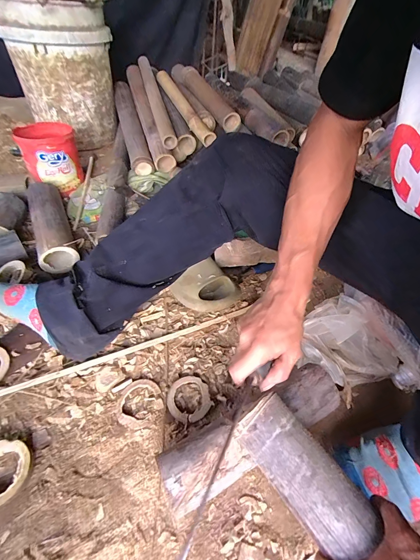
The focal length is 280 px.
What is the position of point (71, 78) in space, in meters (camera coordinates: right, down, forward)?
(-0.391, -0.572, 0.783)

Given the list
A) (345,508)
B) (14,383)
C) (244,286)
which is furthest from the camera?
(244,286)

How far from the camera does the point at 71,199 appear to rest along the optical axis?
74.7cm

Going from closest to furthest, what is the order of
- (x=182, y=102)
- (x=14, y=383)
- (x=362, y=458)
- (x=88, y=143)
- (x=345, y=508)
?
(x=345, y=508), (x=362, y=458), (x=14, y=383), (x=182, y=102), (x=88, y=143)

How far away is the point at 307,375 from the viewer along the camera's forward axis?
1.400 feet

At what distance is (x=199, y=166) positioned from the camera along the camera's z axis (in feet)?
1.535

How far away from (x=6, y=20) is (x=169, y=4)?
59.7 centimetres

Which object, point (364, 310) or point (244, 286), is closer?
point (364, 310)

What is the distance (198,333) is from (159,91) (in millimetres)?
784

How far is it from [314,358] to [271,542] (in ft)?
0.819

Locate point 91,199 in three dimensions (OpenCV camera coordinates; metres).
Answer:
(-0.311, -0.213, 0.740)

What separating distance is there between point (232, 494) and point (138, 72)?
4.063 ft

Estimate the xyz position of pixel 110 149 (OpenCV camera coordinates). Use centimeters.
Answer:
(-33.5, -44.4, 94.0)

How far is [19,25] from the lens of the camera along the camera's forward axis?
666mm

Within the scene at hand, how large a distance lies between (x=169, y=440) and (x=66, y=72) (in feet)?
3.104

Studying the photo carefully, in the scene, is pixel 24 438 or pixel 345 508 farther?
pixel 24 438

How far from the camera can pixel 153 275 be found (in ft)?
1.581

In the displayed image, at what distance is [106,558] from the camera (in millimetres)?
332

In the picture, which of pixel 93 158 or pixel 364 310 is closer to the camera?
pixel 364 310

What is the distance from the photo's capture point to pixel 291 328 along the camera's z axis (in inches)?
13.35

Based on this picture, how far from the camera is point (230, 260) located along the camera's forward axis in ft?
1.954

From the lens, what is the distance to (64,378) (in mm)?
457

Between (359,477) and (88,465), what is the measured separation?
365mm
